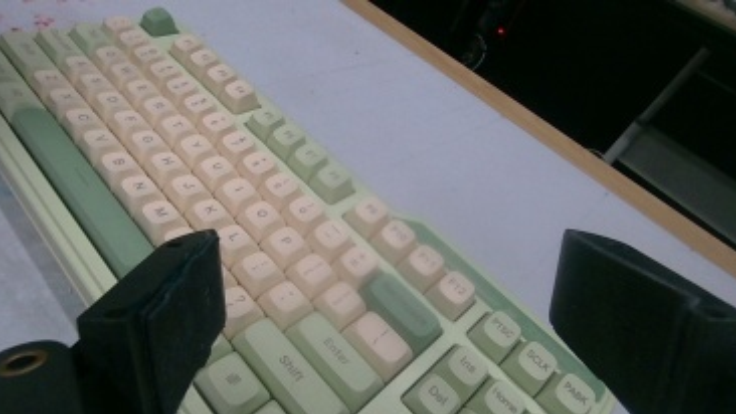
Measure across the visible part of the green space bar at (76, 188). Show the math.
True span ≈ 1.7 cm
Opposite edges: (63, 198), (96, 175)
Apparent span = √((96 - 63)² + (198 - 175)²) = 40 px
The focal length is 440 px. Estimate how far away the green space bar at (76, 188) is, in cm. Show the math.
Depth = focal length · true span / apparent span = 440 · 1.7 / 40 = 18.7 cm
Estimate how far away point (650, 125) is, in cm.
140.5
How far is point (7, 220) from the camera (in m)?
0.202
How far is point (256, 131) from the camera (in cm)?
24.9
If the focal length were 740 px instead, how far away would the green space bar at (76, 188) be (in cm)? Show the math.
Depth = focal length · true span / apparent span = 740 · 1.7 / 40 = 31.4 cm
